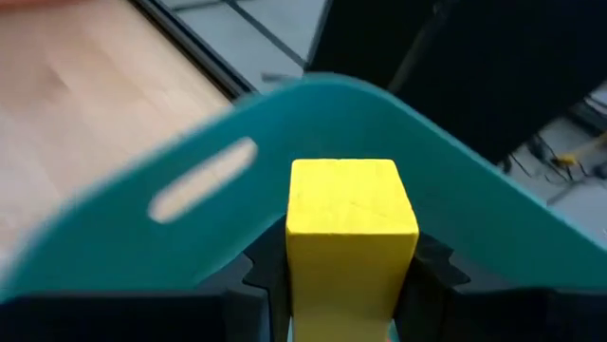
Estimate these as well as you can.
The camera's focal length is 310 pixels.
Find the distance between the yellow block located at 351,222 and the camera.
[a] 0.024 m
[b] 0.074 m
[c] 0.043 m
[b]
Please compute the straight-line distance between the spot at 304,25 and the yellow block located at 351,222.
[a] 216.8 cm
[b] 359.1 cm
[a]
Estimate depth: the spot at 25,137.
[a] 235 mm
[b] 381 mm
[a]
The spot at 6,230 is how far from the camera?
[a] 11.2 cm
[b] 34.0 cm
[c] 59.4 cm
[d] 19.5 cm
[d]
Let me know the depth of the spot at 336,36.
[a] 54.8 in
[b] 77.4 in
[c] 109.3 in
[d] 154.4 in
[a]
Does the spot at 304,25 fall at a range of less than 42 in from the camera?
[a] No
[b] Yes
[a]
